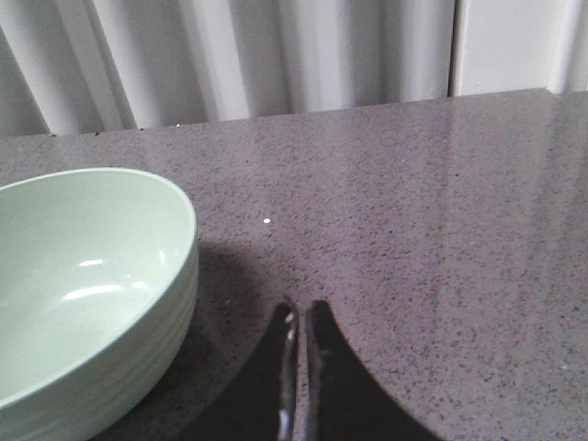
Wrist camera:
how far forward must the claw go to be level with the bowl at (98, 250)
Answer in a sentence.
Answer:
In the gripper's forward direction, the gap from the tips to the bowl at (98, 250) measures 211 millimeters.
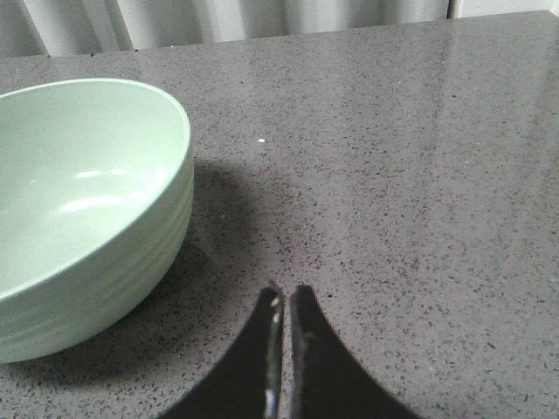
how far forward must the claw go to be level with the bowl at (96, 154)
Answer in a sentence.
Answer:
In the gripper's forward direction, the gap from the tips to the bowl at (96, 154) measures 219 millimeters.
